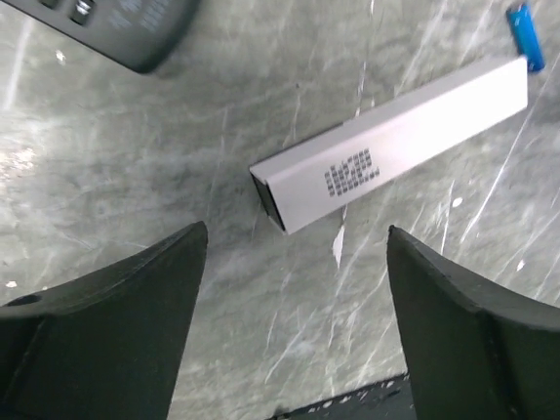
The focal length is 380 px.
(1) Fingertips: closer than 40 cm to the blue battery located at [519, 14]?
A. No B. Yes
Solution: B. Yes
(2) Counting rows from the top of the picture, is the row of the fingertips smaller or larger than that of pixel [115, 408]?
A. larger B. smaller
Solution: B. smaller
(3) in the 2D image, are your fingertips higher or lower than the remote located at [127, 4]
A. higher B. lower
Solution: B. lower
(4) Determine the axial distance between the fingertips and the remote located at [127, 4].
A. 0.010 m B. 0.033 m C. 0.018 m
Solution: B. 0.033 m
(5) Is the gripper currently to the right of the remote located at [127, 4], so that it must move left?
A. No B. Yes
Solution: B. Yes
